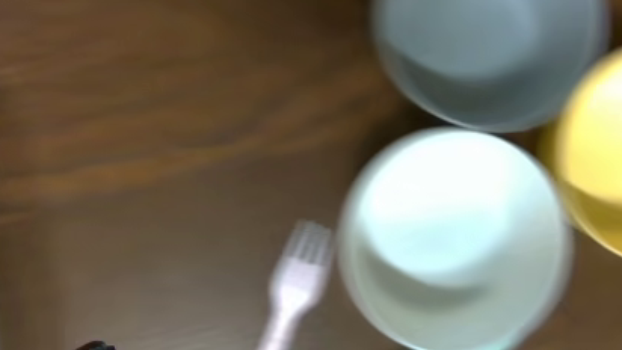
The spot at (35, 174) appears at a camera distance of 293 millimetres.
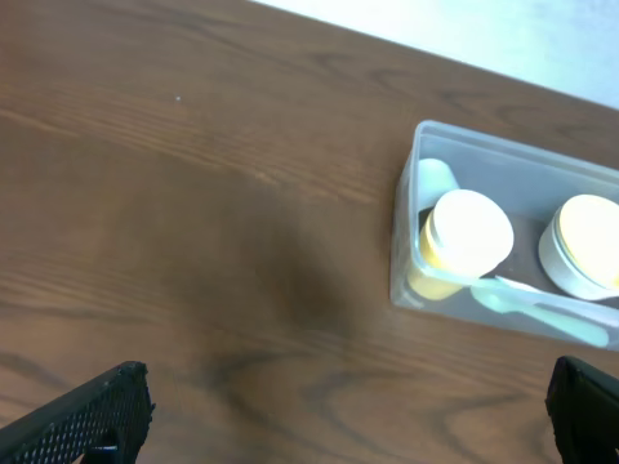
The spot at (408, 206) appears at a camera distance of 380 millimetres.
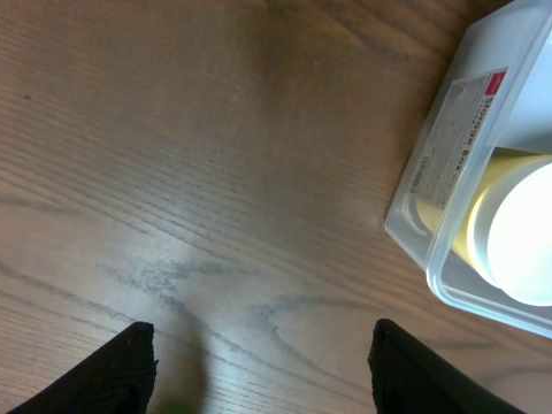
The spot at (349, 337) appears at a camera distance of 318 millimetres.
